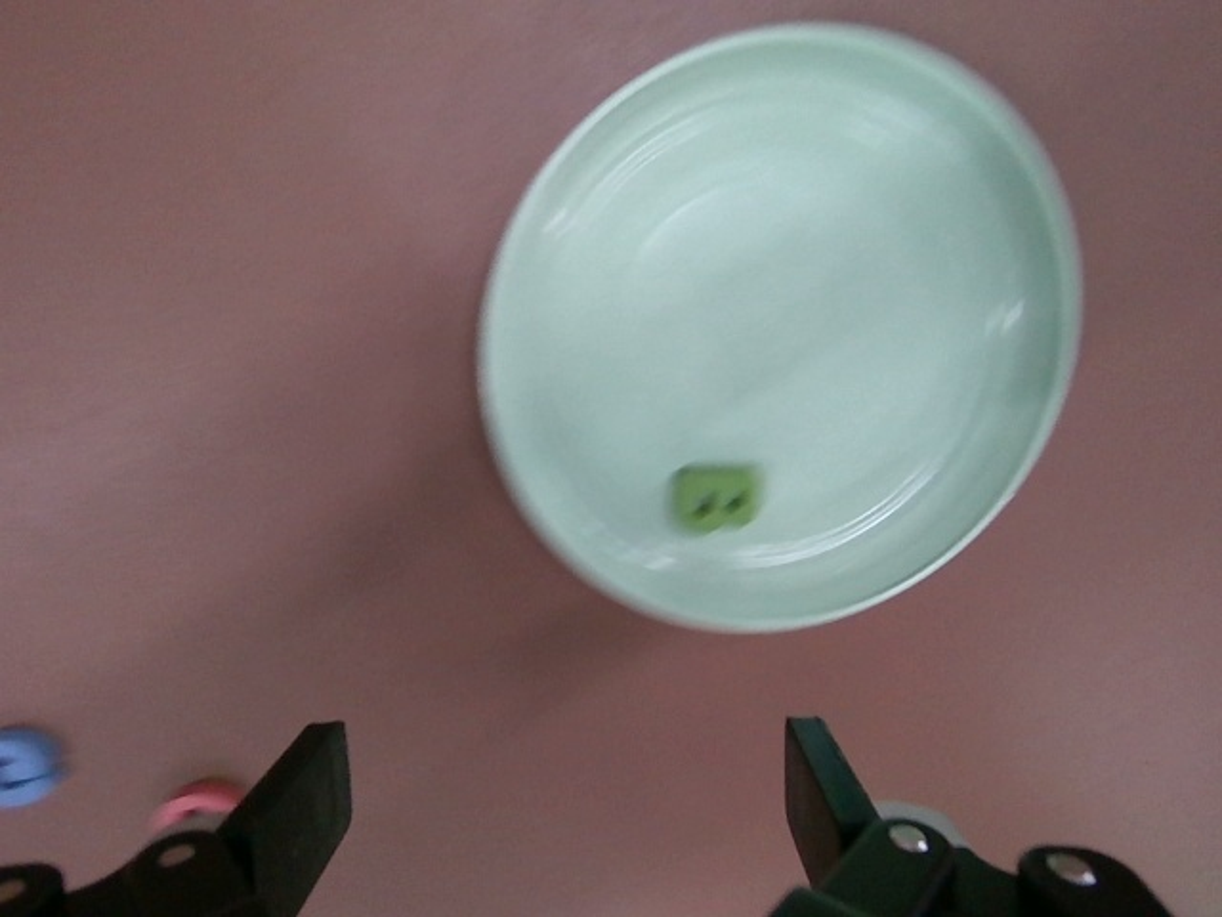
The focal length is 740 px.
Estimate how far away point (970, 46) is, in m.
0.241
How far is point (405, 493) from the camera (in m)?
0.272
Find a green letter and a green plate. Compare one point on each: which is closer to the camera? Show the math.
Green letter: pixel (715, 495), depth ≈ 27.3 cm
Green plate: pixel (573, 230), depth ≈ 24.2 cm
Comparison: 24.2 < 27.3
Closer to the camera: green plate
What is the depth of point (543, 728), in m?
0.309
